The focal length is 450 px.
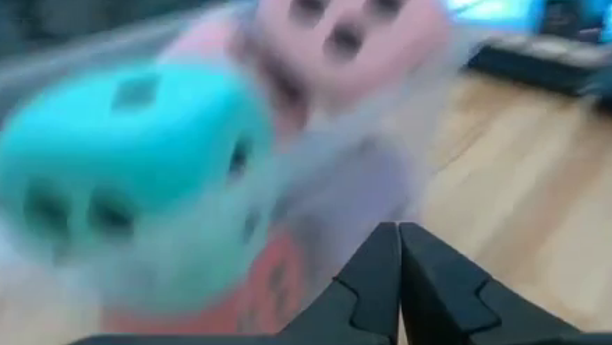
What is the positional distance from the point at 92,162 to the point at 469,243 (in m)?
0.259

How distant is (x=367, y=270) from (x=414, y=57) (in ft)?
0.468

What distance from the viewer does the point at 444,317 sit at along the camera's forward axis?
0.215 feet

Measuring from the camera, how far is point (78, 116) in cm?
16.4

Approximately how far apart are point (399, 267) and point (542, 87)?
0.528 meters

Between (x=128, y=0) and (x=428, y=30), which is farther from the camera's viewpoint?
(x=128, y=0)

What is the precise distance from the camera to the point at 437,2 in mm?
196

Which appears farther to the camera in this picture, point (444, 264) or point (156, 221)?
point (156, 221)

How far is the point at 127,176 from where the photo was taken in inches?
5.90

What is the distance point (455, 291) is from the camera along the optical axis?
0.068 meters

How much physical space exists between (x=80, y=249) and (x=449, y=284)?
0.439 feet

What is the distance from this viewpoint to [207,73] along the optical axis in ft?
0.603

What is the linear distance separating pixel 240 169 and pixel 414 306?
10.1 centimetres

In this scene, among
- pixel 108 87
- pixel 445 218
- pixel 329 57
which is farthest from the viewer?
pixel 445 218

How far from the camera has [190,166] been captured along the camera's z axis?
153mm

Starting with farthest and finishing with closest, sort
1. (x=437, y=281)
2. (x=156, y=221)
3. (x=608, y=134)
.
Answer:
1. (x=608, y=134)
2. (x=156, y=221)
3. (x=437, y=281)

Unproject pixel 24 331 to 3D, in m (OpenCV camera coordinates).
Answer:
(-0.169, 0.096, 0.295)

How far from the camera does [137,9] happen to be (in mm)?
3319

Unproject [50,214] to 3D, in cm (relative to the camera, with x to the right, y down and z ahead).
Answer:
(-8.5, 1.4, 16.3)

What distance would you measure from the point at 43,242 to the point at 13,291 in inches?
7.78

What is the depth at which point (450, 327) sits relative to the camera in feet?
0.207

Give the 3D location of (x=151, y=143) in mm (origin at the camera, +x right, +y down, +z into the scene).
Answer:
(-49, -9, 151)

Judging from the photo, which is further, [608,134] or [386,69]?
[608,134]
